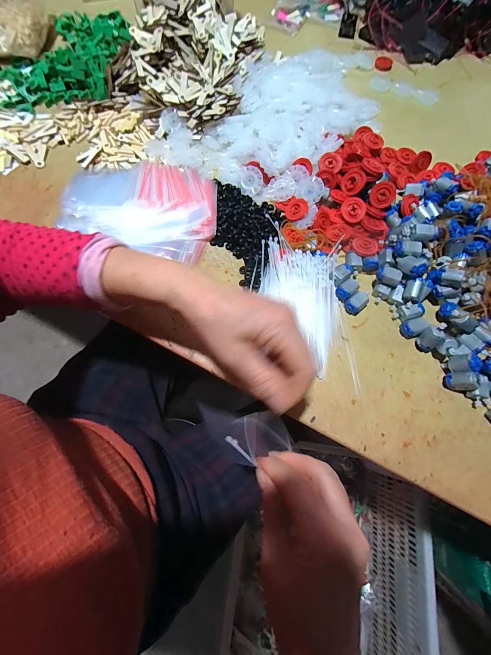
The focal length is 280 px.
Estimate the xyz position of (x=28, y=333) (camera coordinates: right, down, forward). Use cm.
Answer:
(-81.6, 2.3, 103.9)

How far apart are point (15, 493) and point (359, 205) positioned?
463 mm

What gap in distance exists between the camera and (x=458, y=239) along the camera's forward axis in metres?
0.339

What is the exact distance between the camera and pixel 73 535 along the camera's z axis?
0.699 ft

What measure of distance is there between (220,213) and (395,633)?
982 millimetres

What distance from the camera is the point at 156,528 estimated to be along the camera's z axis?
323 mm

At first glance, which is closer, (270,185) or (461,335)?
(461,335)

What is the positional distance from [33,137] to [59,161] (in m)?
0.072

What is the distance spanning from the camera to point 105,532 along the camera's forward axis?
23.2cm

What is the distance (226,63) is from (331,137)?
0.251 metres

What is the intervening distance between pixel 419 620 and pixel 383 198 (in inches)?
33.26

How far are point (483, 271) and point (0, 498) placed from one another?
516mm

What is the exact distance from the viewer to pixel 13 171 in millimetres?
430

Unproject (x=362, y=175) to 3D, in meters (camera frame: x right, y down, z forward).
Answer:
(0.158, -0.206, 0.373)

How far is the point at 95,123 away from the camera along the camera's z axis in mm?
457

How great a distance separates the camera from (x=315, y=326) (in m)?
0.333

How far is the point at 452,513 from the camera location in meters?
0.591

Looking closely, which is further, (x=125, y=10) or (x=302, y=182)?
(x=125, y=10)

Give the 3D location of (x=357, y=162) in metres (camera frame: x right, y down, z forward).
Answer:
(0.155, -0.228, 0.382)

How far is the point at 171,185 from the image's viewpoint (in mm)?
400

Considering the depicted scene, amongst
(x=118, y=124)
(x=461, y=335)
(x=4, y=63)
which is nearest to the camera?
(x=461, y=335)

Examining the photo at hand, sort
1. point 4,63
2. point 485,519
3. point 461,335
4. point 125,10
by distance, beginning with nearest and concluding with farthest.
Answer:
point 485,519 → point 461,335 → point 4,63 → point 125,10
